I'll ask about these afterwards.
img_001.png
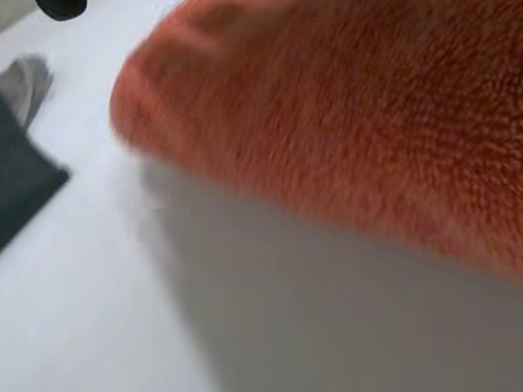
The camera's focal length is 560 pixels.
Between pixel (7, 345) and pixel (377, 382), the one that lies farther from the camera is pixel (7, 345).
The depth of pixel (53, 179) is 0.270 m.
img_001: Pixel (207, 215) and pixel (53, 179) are 0.101 m apart.
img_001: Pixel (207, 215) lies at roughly 0.209 m from the camera.
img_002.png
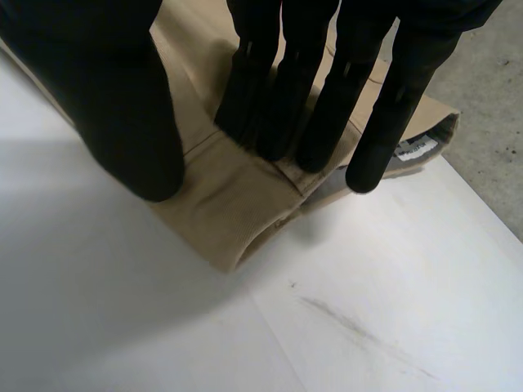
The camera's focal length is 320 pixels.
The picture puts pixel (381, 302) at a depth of 0.161 m.
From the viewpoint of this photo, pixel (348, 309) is 0.143 m away.
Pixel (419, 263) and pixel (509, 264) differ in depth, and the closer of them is pixel (419, 263).
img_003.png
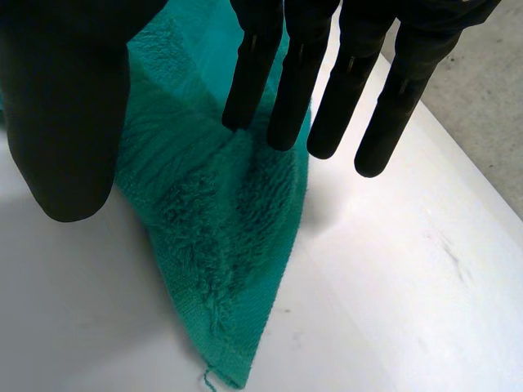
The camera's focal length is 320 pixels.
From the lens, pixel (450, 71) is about 0.558 m away.
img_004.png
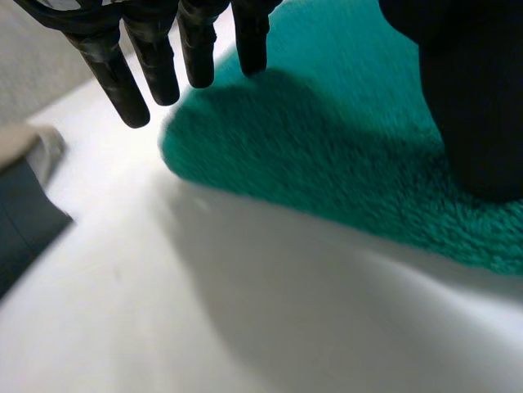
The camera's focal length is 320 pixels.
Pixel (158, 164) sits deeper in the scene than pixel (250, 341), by 0.117 m.
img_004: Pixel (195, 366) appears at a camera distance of 0.128 m.
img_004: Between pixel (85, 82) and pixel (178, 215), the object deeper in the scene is pixel (85, 82).
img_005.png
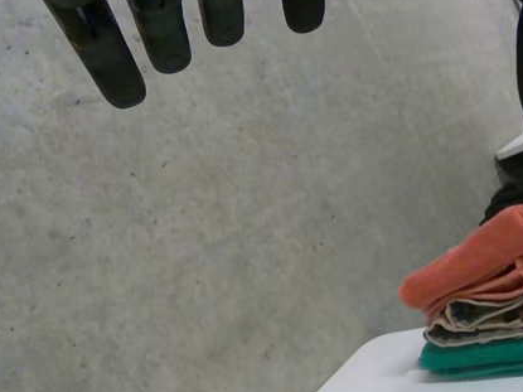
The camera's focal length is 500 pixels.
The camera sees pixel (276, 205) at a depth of 0.906 m.
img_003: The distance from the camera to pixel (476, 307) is 0.234 m.
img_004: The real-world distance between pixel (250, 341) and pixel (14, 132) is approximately 0.314 m.
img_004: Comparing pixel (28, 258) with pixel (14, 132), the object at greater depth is pixel (14, 132).
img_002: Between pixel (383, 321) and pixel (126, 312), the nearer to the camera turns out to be pixel (126, 312).
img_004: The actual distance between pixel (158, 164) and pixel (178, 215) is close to 0.066 m.
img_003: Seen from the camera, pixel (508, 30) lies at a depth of 0.501 m.
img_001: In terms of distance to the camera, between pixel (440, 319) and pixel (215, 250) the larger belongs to pixel (215, 250).
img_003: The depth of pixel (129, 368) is 0.089 m.
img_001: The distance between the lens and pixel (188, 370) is 0.166 m.
